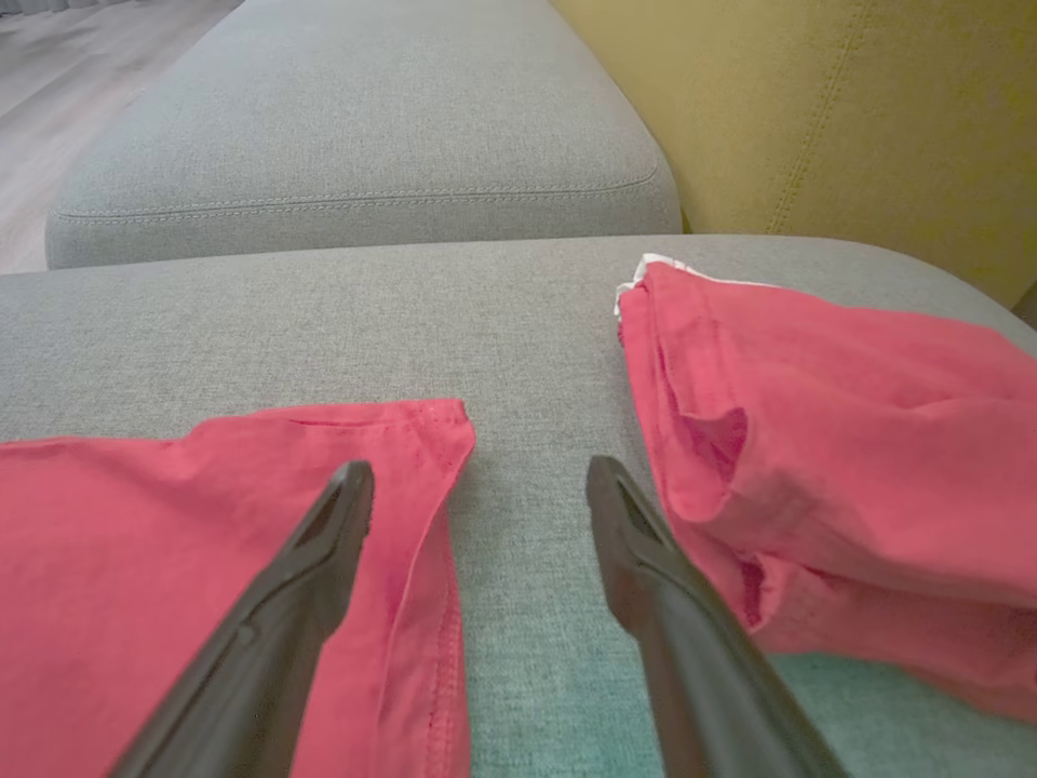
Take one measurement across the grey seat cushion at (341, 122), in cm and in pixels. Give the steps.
Physical size ≈ 48.3 cm
Endpoints: (103, 137), (630, 106)
Size in the image = √((630 - 103)² + (137 - 106)²) = 528 px
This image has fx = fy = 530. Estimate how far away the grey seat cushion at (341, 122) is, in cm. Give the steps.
Distance = focal length × physical size / size in the image = 530 × 48.3 / 528 = 48.5 cm
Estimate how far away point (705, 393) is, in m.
0.131
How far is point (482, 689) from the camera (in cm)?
13.0
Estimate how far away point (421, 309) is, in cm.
23.9
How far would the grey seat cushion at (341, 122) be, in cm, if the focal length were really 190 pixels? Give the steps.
Distance = focal length × physical size / size in the image = 190 × 48.3 / 528 = 17.4 cm
